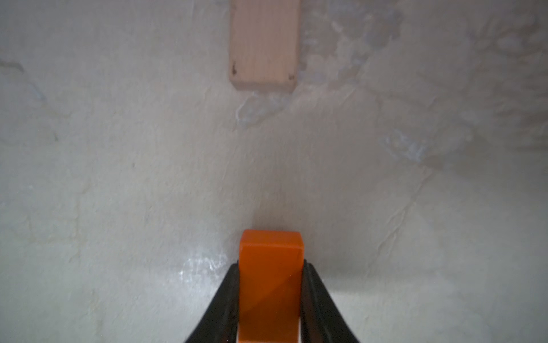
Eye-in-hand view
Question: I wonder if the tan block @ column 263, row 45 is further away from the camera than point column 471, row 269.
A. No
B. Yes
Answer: A

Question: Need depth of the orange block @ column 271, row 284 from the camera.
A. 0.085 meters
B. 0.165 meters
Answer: A

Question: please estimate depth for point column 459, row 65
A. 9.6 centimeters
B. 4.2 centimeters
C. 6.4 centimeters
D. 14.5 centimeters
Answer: A

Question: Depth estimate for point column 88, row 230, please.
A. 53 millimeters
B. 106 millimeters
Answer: B

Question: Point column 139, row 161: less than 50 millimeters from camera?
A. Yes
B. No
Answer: B

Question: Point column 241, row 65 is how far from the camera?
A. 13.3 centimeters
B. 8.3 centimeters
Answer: B

